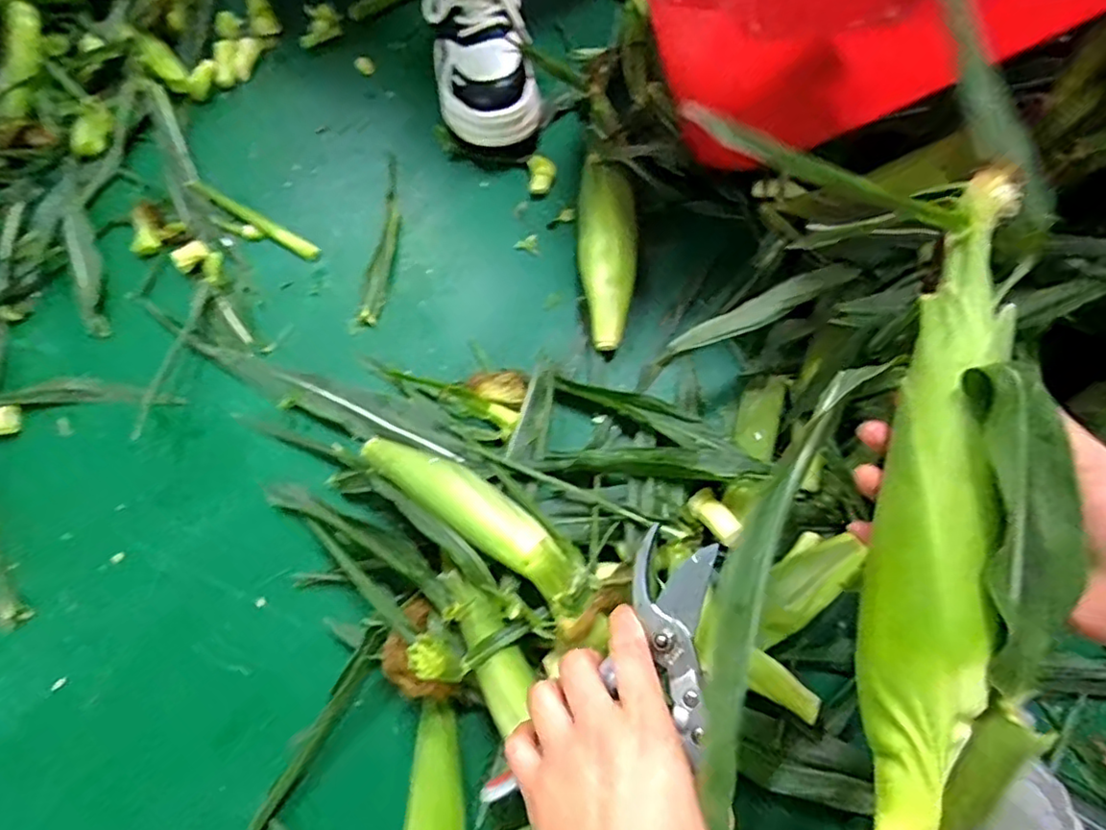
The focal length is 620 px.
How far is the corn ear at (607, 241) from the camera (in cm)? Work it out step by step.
Edges: (607, 164), (607, 353)
Actual size ≈ 19.1 cm
Size in the image = 353 - 164 = 189 px
Distance = focal length × actual size / size in the image = 620 × 19.1 / 189 = 62.7 cm
